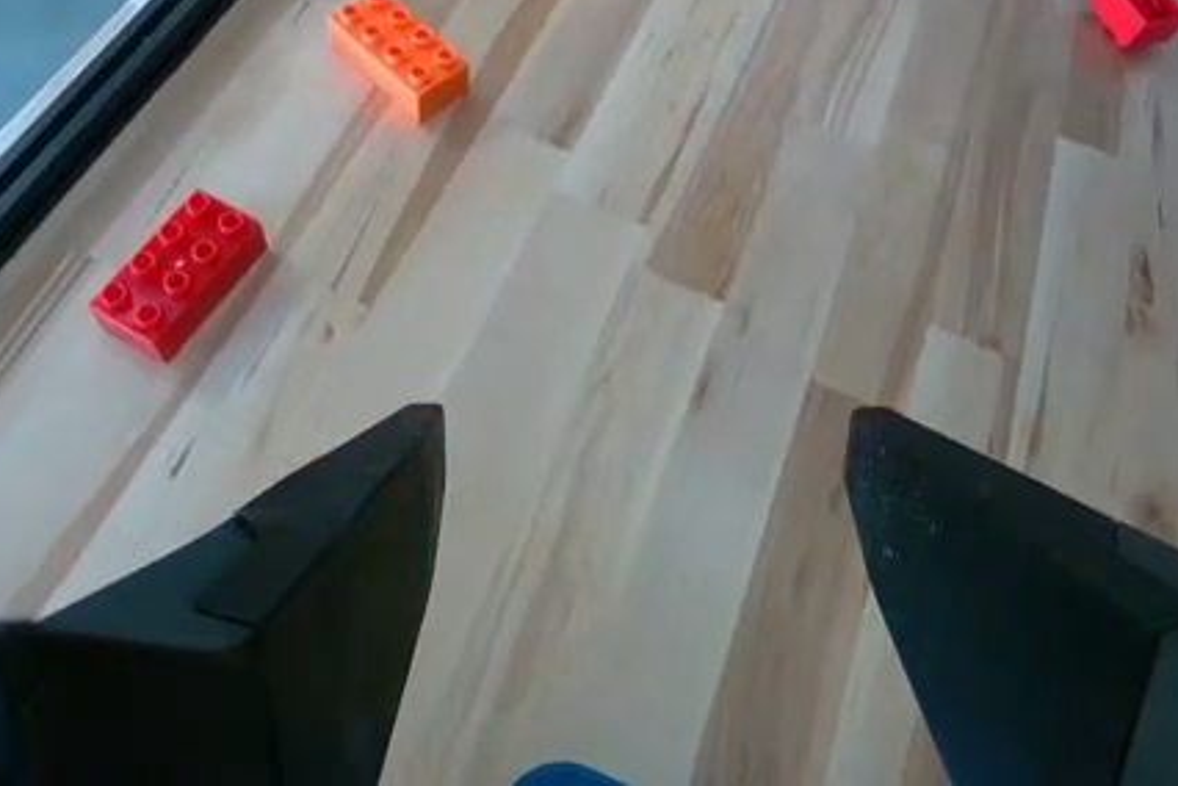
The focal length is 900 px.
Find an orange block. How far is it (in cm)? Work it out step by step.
Position in the image: (394, 48)
Edges: (346, 4), (452, 102)
Span in pixels = sqrt((452 - 346)^2 + (102 - 4)^2) = 144 px
Physical span ≈ 6.8 cm
Depth = focal length * physical span / span in pixels = 900 * 6.8 / 144 = 42.5 cm
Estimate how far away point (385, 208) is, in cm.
38.6
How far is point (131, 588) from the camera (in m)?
0.06
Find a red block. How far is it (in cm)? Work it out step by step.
Position in the image: (161, 297)
Edges: (125, 336), (237, 210)
Span in pixels = sqrt((237 - 125)^2 + (336 - 210)^2) = 169 px
Physical span ≈ 6.3 cm
Depth = focal length * physical span / span in pixels = 900 * 6.3 / 169 = 33.6 cm
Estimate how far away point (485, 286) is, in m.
0.37
